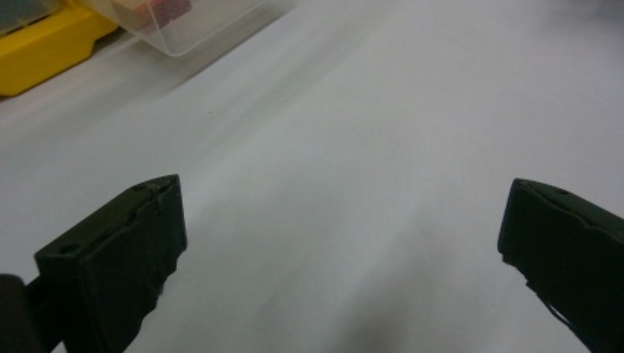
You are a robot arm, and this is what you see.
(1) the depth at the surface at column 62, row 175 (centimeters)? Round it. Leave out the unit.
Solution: 16
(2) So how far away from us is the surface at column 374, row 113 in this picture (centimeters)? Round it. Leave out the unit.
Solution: 19
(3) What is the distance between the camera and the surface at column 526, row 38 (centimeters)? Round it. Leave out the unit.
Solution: 23
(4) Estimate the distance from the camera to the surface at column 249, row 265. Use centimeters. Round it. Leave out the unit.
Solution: 14
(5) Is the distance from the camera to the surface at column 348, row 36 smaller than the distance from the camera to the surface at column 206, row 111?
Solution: No
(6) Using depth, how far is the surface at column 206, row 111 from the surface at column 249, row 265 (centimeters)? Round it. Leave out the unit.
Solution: 10
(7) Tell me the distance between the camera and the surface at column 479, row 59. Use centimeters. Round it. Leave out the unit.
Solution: 22
